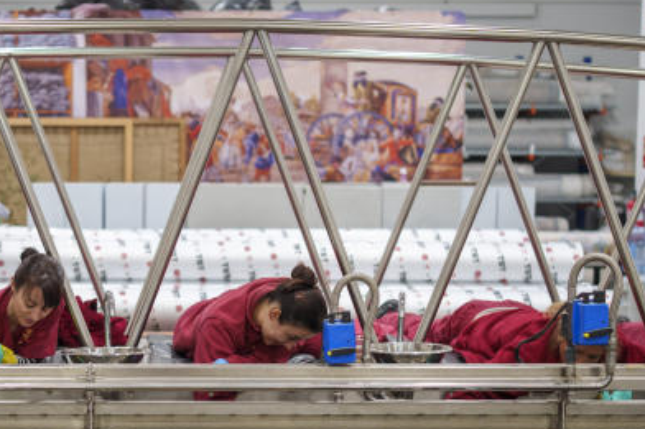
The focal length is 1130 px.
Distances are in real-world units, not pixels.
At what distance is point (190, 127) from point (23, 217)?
180 cm

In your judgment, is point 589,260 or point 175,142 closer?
point 589,260

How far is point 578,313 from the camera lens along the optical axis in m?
2.67

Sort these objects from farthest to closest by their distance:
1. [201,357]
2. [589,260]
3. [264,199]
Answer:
1. [264,199]
2. [201,357]
3. [589,260]

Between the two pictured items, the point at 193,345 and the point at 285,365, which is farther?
the point at 193,345

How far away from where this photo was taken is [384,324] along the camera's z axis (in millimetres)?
4290

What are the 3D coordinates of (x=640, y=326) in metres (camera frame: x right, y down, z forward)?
(0.95, 0.34, 3.52)

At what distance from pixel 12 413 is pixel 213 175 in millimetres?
5580

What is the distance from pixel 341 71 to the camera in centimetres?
817

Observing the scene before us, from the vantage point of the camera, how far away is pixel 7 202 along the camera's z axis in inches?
263

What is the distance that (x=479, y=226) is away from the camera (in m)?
6.54

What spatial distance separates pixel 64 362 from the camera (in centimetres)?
292

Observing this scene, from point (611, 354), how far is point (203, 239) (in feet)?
10.0

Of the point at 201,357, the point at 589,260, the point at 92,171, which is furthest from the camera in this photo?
the point at 92,171

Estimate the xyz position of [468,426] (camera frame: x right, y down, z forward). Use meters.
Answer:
(0.34, 0.50, 2.67)

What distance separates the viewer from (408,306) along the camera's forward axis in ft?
16.8

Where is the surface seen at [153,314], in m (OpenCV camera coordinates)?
(-0.73, 0.43, 4.82)

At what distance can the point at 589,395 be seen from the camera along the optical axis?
2.80 meters

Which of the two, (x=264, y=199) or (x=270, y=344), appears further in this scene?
(x=264, y=199)

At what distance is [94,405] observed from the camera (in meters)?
2.55

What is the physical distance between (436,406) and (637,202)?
1.28 m

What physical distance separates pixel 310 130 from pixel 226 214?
2163 mm

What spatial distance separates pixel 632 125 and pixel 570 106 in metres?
8.69
